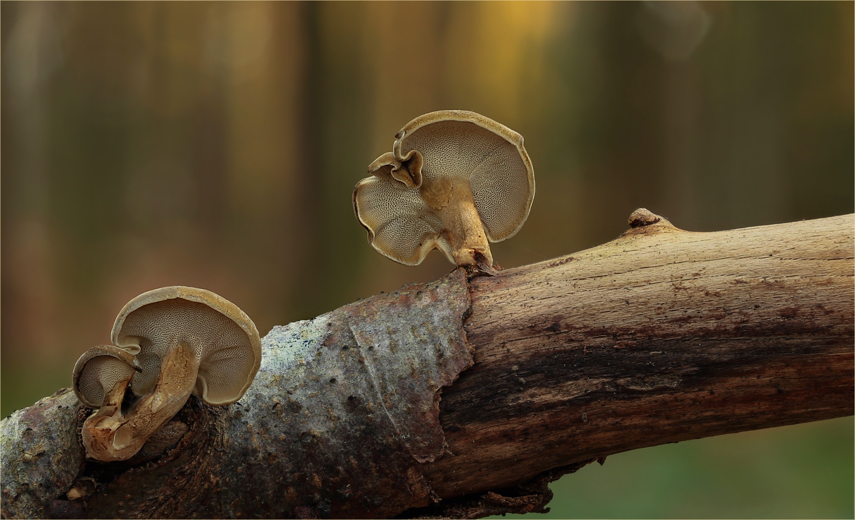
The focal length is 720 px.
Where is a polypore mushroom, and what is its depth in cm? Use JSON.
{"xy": [171, 365], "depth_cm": 14.4}
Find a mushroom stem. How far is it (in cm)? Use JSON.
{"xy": [146, 411], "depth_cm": 13.9}
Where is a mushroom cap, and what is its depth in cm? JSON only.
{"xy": [449, 165], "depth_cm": 17.7}
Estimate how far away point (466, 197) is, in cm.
18.0
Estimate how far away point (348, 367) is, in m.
0.156
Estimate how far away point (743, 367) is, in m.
0.142
